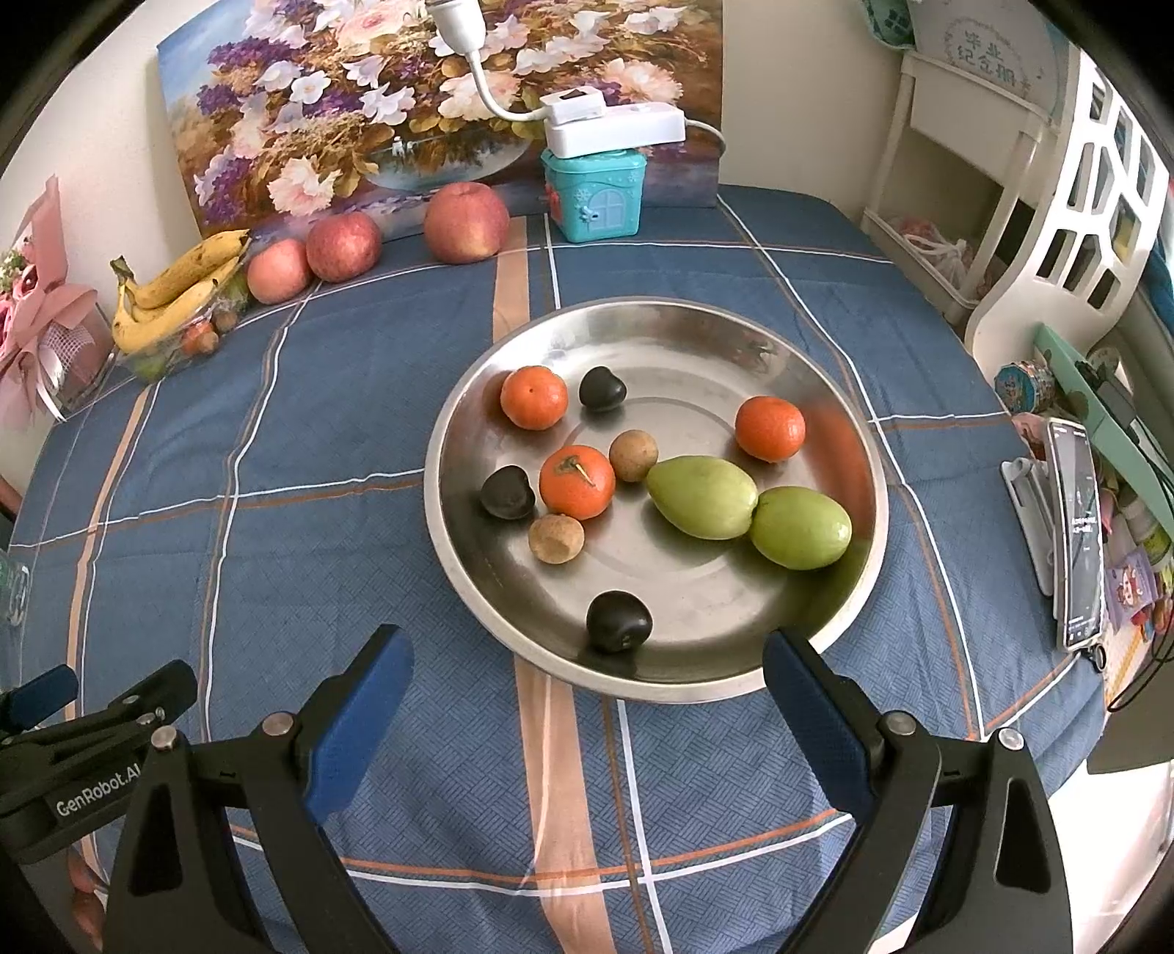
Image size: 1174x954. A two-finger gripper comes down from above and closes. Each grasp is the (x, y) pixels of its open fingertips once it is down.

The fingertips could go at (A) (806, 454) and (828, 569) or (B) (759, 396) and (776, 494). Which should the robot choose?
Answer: B

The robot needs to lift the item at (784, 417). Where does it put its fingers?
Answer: [[715, 416], [811, 465]]

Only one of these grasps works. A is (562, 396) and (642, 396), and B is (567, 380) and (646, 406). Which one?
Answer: B

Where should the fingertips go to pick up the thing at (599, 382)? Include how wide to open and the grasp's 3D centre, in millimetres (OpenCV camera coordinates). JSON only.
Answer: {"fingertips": [[575, 377], [635, 415]], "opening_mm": 47, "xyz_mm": [11, -64, 262]}

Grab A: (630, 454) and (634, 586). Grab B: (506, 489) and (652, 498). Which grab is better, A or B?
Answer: B

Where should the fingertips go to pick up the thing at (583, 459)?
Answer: [[506, 492], [649, 509]]

